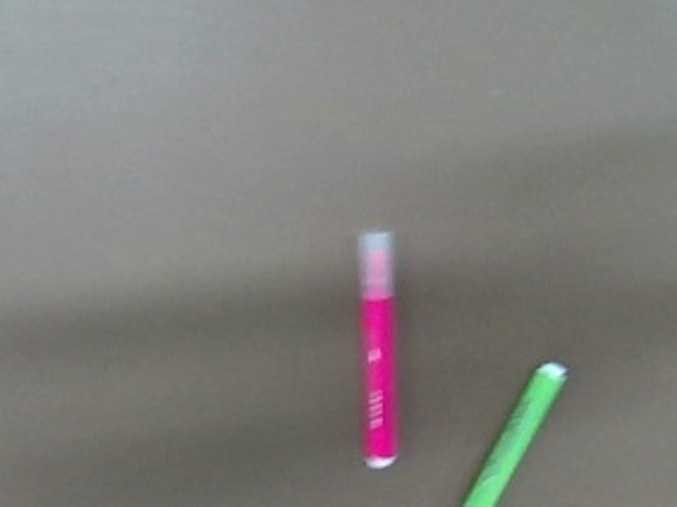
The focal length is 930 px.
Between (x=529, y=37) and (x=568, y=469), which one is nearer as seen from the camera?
(x=529, y=37)

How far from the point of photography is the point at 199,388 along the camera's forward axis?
49.9cm

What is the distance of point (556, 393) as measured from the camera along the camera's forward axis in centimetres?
55.1

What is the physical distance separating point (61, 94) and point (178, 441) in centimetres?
19.4

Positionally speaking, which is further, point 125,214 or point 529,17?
point 529,17

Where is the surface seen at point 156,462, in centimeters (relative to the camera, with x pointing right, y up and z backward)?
(-10.0, -11.6, -49.8)

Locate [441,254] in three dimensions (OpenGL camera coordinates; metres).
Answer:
(0.055, -0.002, -0.525)

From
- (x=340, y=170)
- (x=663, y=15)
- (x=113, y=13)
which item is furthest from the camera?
(x=663, y=15)

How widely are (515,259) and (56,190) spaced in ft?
0.833

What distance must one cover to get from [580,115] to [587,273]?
0.087 m

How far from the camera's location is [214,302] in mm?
495

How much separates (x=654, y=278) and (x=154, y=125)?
29.7 cm

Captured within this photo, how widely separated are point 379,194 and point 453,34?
0.090 metres

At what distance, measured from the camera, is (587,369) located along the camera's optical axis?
1.832ft

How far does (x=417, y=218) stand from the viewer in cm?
51.9

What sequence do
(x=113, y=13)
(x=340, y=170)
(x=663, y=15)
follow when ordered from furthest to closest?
(x=663, y=15)
(x=340, y=170)
(x=113, y=13)

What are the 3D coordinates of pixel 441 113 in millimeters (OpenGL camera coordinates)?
(52, 72, -514)

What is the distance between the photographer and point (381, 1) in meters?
0.498

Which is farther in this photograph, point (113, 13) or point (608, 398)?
point (608, 398)

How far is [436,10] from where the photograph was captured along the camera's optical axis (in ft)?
1.661

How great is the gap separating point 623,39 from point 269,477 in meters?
0.304

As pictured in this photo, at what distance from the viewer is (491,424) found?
1.797ft

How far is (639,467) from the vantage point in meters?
0.577
